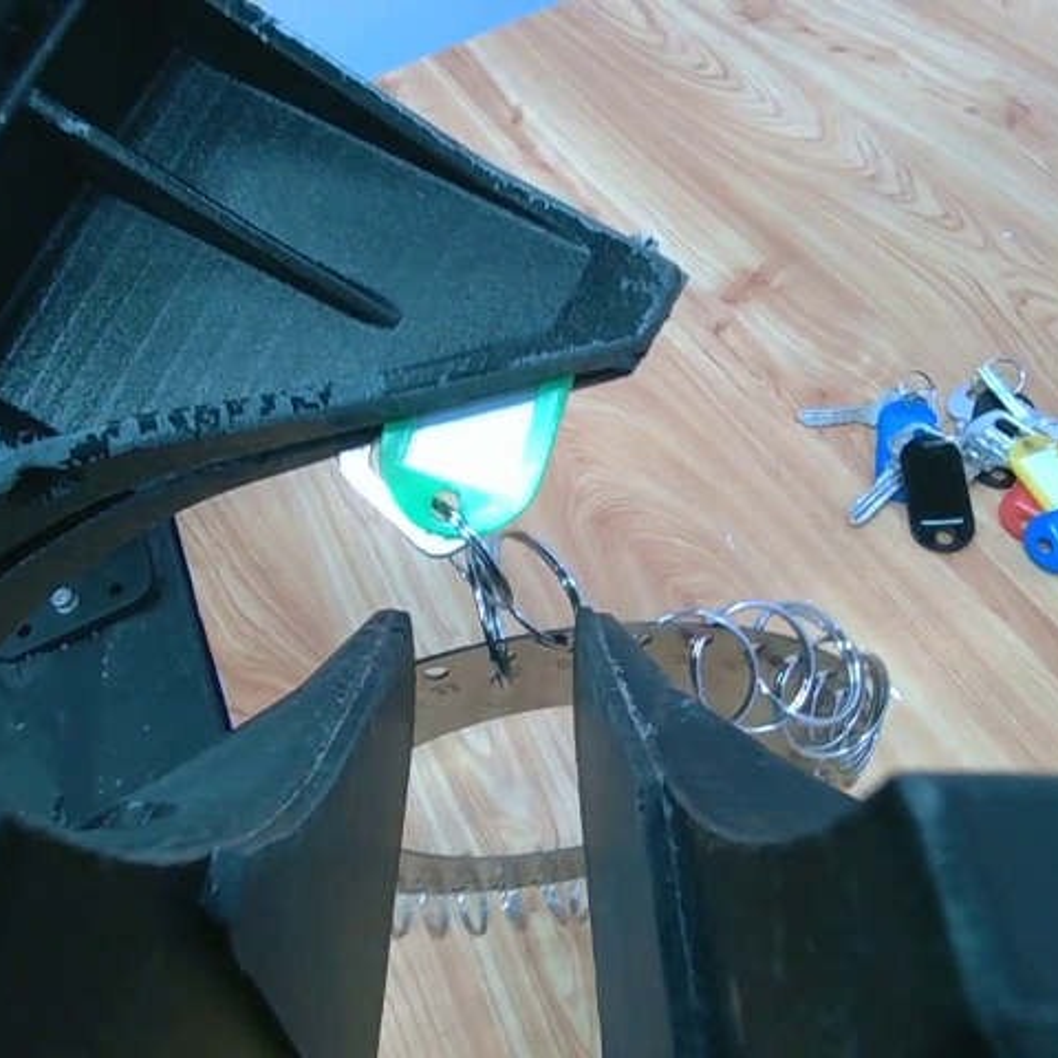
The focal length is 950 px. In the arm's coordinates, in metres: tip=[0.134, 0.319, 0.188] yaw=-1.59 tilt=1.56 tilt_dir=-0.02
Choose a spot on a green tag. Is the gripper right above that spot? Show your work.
Green tag: at (468, 452)
Where the gripper would land: (457, 638)
Offset right in the picture ≈ 0.009 m
Offset up in the picture ≈ 0.004 m
Picture right, in the arm's axes = (cos(yaw), sin(yaw)) = (cos(-1.59), sin(-1.59)) = (-0.019, -1.000)
Picture up, in the arm's axes = (-sin(yaw), cos(yaw)) = (1.000, -0.019)
Move = offset right * picture right + offset up * picture up = 0.009 * (-0.019, -1.000) + 0.004 * (1.000, -0.019) = (0.004, -0.009) m
New position = tip + move = (0.134, 0.319) + (0.004, -0.009) = (0.138, 0.310) m
Length of the move = sqrt(0.004^2 + (-0.009)^2) = 0.010 m
Lined up (within 0.02 m)? 0.010 < 0.02, so yes
